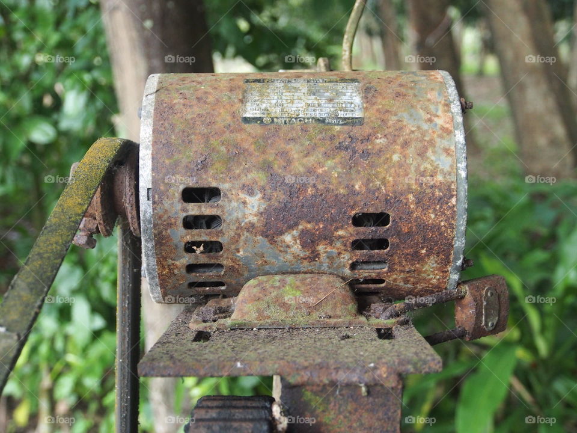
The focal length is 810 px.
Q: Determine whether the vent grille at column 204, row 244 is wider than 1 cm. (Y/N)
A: Y
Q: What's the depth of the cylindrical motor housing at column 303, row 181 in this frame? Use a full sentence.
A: The cylindrical motor housing at column 303, row 181 lies at roughly 58.0 cm from the camera.
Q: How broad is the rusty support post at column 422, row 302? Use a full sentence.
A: Edge to edge, the rusty support post at column 422, row 302 spans 0.8 cm.
